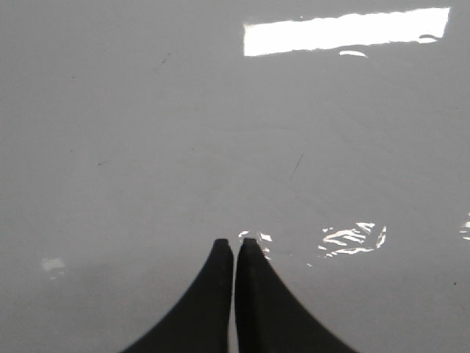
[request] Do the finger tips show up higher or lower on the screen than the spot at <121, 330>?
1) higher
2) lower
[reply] 1
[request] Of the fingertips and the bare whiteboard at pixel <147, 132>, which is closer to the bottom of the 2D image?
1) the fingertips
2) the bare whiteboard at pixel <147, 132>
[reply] 1
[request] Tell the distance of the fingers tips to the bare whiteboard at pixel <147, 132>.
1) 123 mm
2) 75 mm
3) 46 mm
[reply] 1
